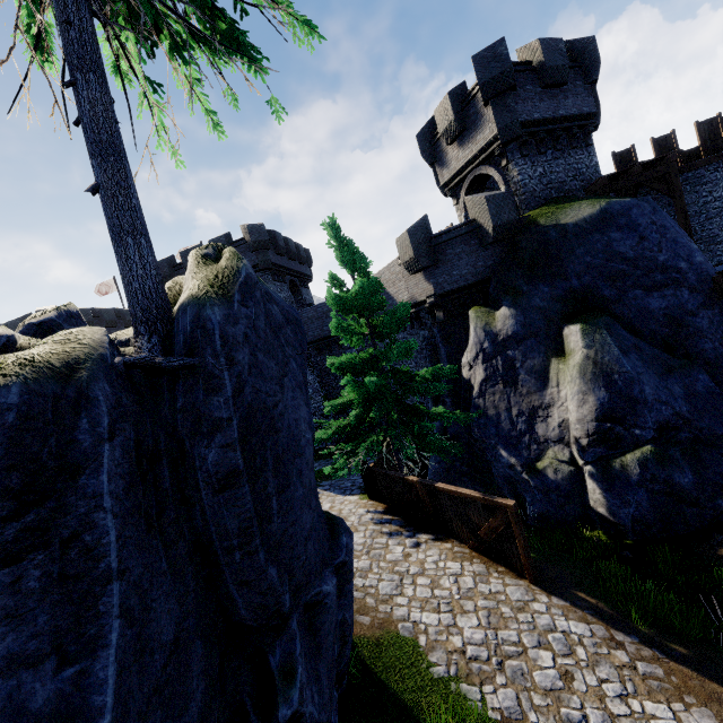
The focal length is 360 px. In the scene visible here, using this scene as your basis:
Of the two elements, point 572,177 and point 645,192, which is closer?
point 572,177

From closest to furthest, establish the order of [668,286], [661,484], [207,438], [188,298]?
[207,438] < [188,298] < [661,484] < [668,286]

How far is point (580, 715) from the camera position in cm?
570

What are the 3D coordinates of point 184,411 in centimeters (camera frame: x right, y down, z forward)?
(-115, 33, 236)

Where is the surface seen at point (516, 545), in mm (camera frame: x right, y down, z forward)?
(3545, 4189, 8250)

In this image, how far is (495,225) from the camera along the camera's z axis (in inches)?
572

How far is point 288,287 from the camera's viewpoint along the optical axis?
99.1 ft

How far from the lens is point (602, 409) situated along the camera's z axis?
431 inches

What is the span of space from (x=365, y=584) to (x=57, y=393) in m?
8.51

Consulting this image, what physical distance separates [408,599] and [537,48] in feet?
69.2

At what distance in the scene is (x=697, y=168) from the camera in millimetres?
17812

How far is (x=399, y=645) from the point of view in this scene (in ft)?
22.9

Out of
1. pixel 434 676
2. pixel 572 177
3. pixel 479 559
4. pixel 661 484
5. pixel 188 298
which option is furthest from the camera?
pixel 572 177

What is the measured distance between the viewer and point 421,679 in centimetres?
640

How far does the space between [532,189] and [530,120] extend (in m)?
2.77

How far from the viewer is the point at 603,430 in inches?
426

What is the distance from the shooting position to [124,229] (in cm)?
282

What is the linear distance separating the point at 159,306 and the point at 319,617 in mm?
2865

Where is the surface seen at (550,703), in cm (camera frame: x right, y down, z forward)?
(309, 558, 590)

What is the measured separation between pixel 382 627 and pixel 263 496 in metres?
6.70

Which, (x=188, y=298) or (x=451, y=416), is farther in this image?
(x=451, y=416)

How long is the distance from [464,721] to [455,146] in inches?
830

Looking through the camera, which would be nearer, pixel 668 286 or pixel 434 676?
pixel 434 676
